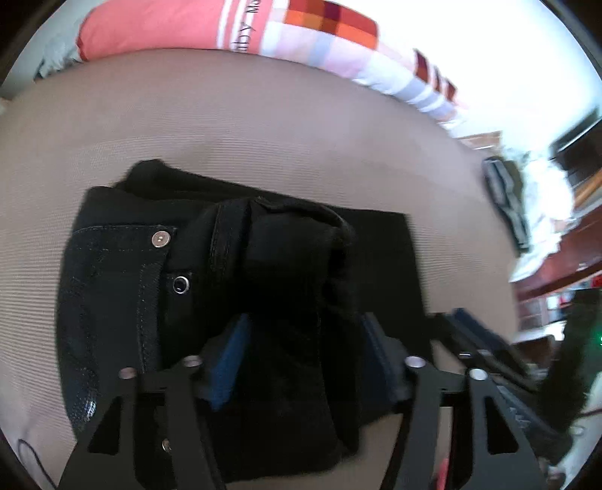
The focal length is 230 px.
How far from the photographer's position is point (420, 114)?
446mm

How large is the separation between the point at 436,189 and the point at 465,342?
29.5 cm

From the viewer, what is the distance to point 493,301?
0.309 metres

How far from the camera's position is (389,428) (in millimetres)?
168

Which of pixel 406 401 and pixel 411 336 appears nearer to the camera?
pixel 406 401

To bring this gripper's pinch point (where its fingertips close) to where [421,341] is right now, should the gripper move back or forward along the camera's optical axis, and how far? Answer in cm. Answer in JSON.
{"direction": "forward", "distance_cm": 7.7}

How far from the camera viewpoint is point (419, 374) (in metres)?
0.064

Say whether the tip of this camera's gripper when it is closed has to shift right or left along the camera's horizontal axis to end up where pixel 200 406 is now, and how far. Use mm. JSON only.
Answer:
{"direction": "left", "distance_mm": 31}

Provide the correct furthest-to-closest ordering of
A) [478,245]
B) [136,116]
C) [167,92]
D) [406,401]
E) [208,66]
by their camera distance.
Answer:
[478,245], [208,66], [167,92], [136,116], [406,401]

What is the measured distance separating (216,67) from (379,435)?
1.653 feet

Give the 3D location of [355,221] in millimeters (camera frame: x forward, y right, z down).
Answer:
(221, 52, -32)

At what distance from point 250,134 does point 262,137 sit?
0.014 meters

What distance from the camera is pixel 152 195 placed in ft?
0.451

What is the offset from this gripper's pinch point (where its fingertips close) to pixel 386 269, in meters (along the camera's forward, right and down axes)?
(0.087, 0.083, -0.020)

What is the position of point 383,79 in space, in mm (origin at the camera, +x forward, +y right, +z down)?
(344, 164, -350)

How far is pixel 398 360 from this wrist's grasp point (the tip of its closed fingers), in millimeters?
66

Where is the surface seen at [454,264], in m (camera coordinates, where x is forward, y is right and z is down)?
(0.281, 0.219, 0.015)

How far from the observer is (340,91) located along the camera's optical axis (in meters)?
0.327

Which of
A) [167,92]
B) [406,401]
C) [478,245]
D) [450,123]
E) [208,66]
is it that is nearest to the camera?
[406,401]

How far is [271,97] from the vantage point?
0.841 feet

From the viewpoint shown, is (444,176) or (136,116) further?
(444,176)

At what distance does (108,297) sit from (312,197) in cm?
19.2

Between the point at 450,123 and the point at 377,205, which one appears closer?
the point at 377,205

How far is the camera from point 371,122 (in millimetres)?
323

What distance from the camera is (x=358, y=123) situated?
305mm

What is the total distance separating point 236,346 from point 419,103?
0.597 metres

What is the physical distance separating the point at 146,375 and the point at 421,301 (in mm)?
247
